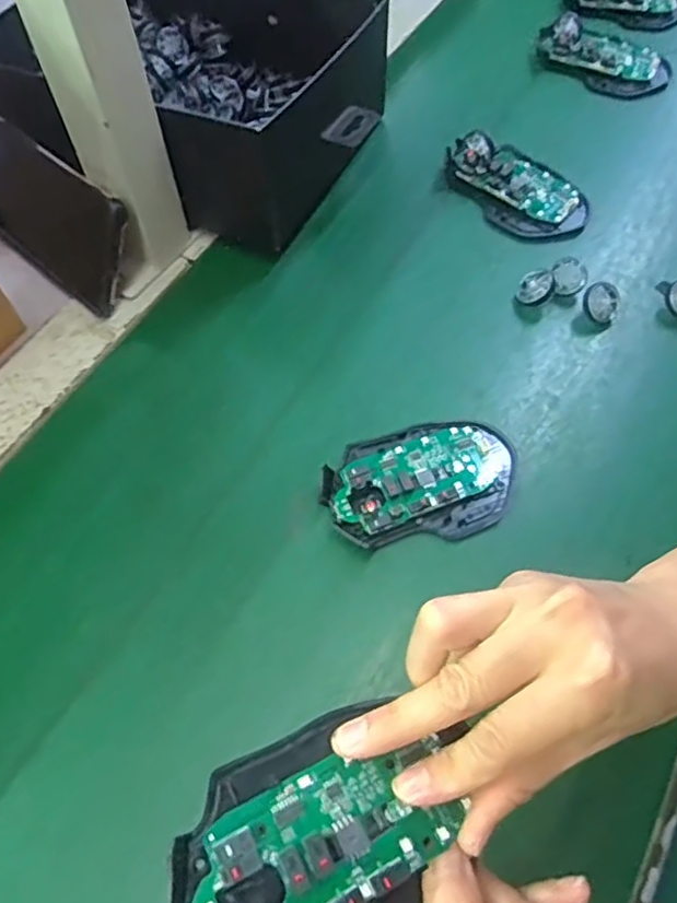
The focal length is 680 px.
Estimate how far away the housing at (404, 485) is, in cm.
39.1
